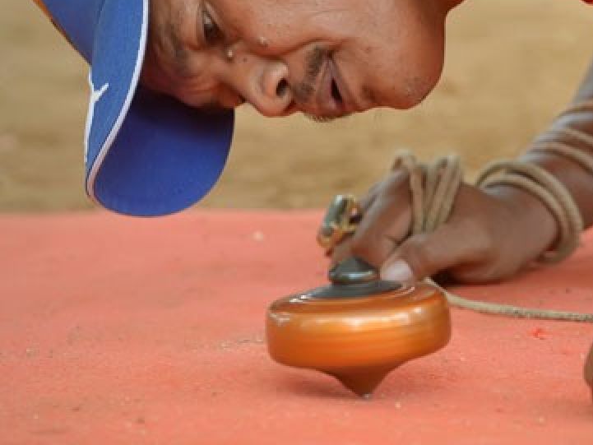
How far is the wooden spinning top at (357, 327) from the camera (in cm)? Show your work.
Edges: (264, 327), (450, 327)
Real size ≈ 9.2 cm
Size in the image = 450 - 264 = 186 px
Focal length ≈ 4190 px
Depth = focal length × real size / size in the image = 4190 × 9.2 / 186 = 207.2 cm
